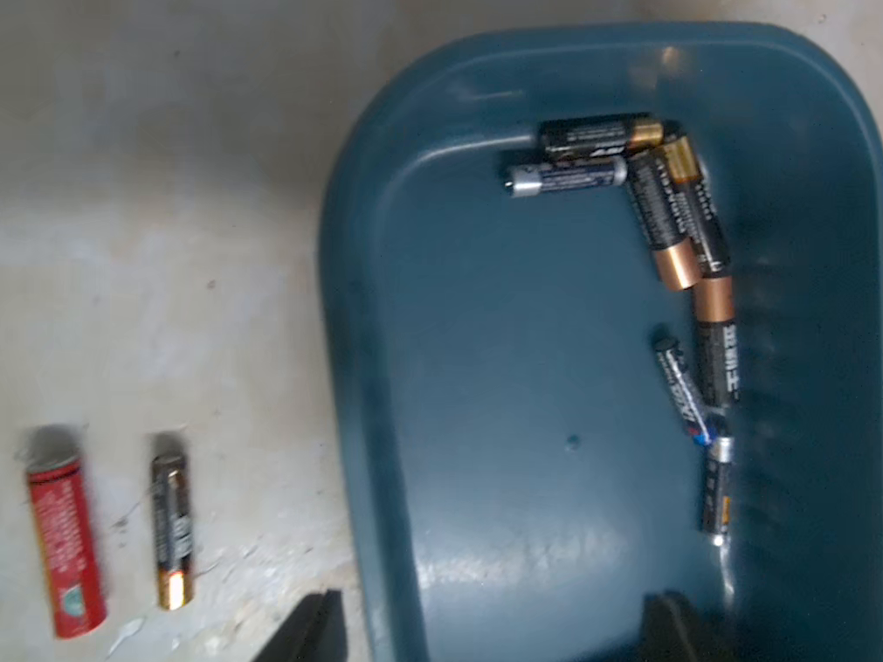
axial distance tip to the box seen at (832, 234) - 113 millimetres
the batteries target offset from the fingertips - Right by 59 millimetres, then up by 12 millimetres, then forward by 134 millimetres
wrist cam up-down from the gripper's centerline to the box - Up by 17 millimetres
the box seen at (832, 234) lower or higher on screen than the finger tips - Higher
